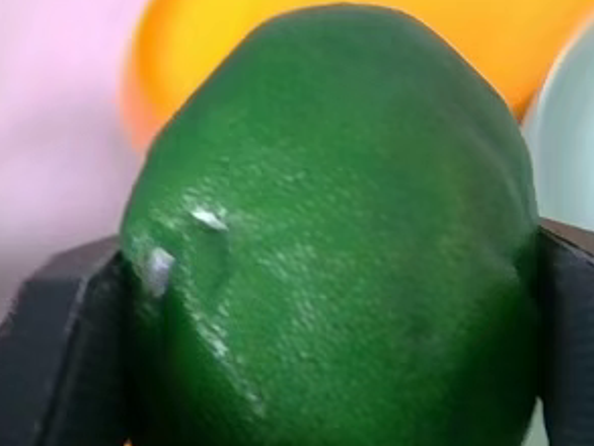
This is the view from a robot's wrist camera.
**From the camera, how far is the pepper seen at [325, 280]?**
Approximately 7.8cm

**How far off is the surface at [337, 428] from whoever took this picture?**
Approximately 7.7cm

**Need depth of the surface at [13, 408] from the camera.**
Approximately 6.4cm

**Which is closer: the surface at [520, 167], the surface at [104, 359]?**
The surface at [104, 359]

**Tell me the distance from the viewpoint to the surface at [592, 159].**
Approximately 22.6cm

